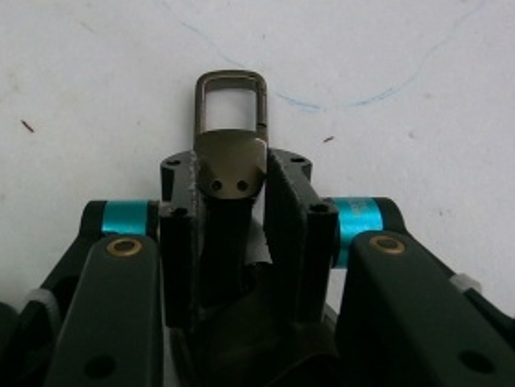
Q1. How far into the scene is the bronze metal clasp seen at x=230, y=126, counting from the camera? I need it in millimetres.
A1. About 120mm

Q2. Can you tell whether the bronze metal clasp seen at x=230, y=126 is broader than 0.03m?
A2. No

